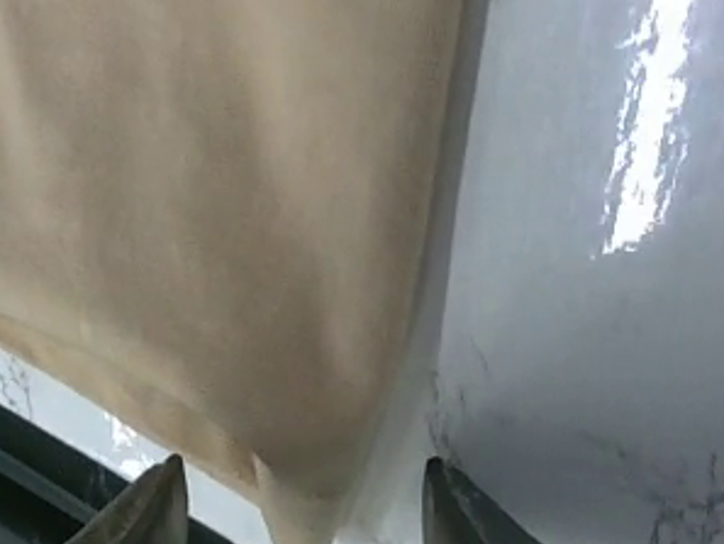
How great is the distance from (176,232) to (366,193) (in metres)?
0.032

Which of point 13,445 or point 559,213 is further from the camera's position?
point 13,445

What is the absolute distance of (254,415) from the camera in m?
0.145

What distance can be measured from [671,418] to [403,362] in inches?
1.67

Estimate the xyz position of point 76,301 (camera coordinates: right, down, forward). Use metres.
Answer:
(-0.047, 0.005, 0.154)

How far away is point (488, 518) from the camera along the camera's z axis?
0.115 metres

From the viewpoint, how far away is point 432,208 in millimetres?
140

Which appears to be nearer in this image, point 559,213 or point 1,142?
point 559,213

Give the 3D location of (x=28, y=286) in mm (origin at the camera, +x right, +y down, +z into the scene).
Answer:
(-57, 3, 159)

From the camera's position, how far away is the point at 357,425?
145 mm

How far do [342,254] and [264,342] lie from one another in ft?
0.059

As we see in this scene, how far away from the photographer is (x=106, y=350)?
15.2cm

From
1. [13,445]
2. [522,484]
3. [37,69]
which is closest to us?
[522,484]

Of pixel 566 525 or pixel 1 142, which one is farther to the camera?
pixel 1 142

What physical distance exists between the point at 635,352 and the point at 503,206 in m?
0.026

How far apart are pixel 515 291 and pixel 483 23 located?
3.6 cm

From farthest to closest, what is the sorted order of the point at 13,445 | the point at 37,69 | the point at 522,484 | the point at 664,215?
the point at 13,445, the point at 37,69, the point at 522,484, the point at 664,215

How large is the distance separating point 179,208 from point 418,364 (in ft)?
0.146

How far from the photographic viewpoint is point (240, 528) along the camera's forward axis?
18.5 centimetres

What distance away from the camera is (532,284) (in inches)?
5.24

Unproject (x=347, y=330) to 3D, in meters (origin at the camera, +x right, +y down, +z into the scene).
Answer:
(-0.002, 0.009, 0.142)

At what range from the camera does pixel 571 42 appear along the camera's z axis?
0.400 ft

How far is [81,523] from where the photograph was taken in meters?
0.228
